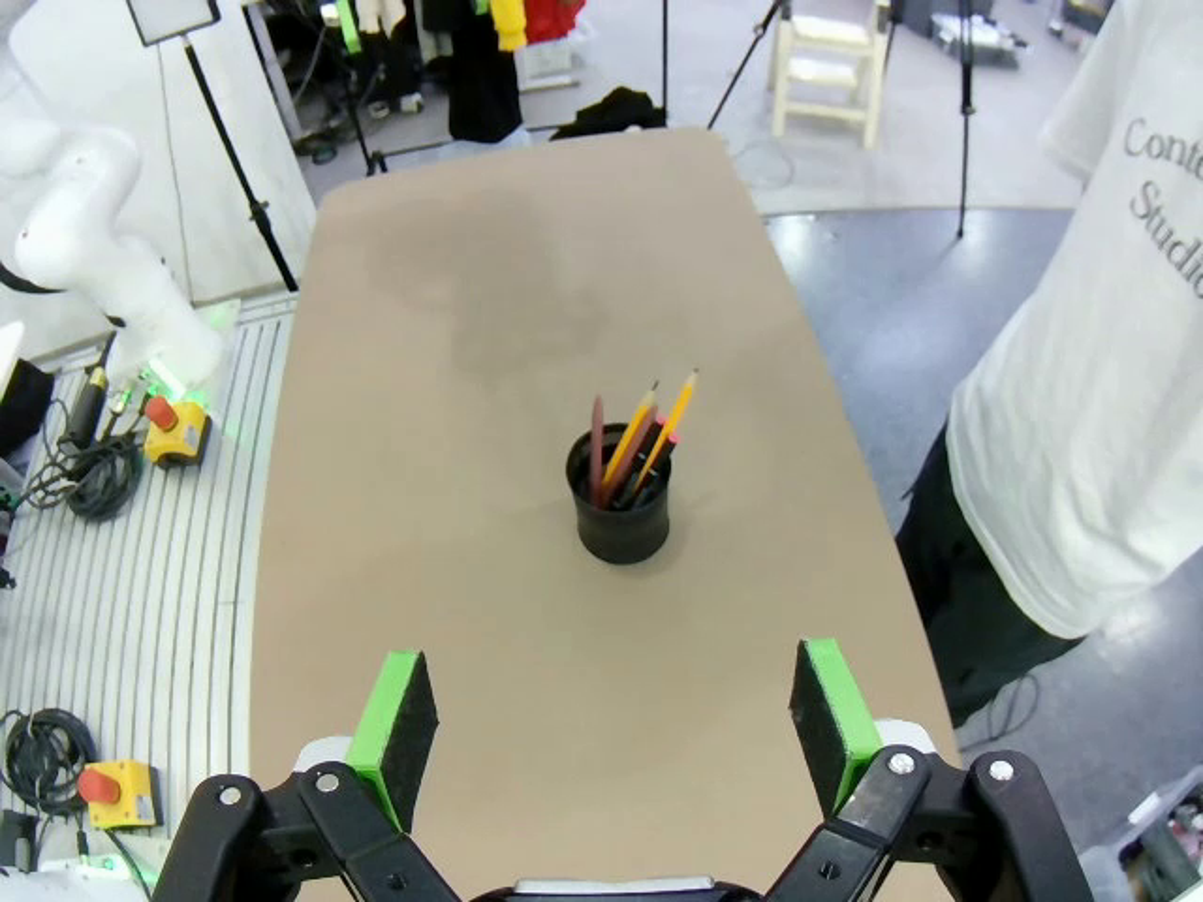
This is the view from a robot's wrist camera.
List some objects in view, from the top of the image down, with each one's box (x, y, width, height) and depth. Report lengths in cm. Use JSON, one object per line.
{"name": "black cloth", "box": [447, 15, 76, 128], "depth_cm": 179.4}
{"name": "black tripod stand", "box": [180, 34, 117, 257], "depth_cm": 109.0}
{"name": "black cloth", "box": [551, 86, 114, 55], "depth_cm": 215.2}
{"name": "black cloth", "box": [0, 359, 55, 98], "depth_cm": 118.0}
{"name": "yellow emergency stop box", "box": [143, 398, 69, 70], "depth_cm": 81.2}
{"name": "black pencil cup", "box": [566, 423, 105, 141], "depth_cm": 54.9}
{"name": "black cloth", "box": [897, 430, 182, 295], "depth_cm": 75.3}
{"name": "yellow emergency stop box", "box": [79, 759, 83, 70], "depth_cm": 54.9}

